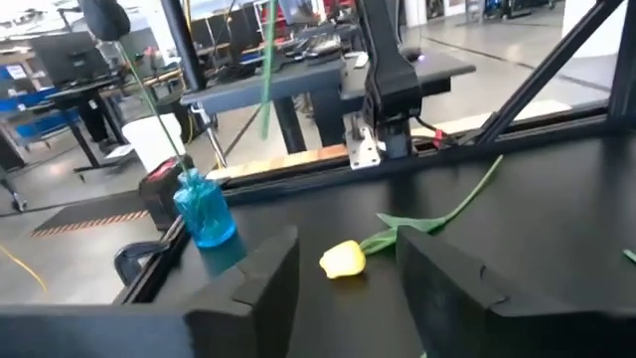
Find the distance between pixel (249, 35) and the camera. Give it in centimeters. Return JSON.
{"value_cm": 560.2}

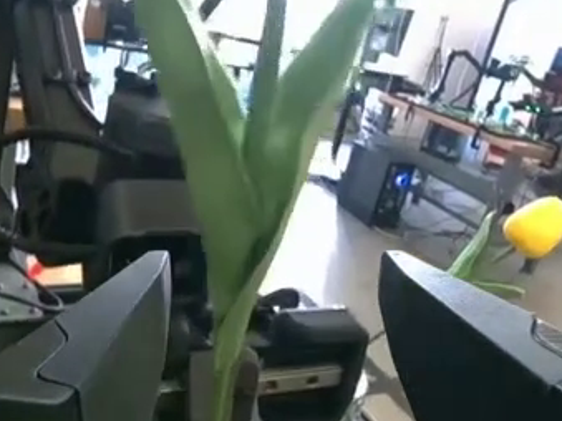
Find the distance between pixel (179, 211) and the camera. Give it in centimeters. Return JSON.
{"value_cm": 21.7}

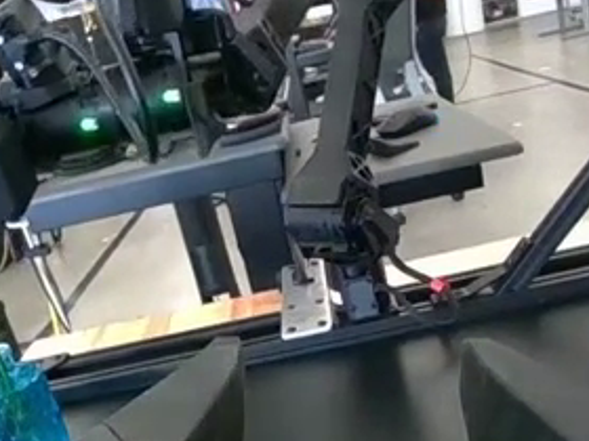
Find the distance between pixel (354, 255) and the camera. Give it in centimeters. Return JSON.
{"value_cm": 62.7}

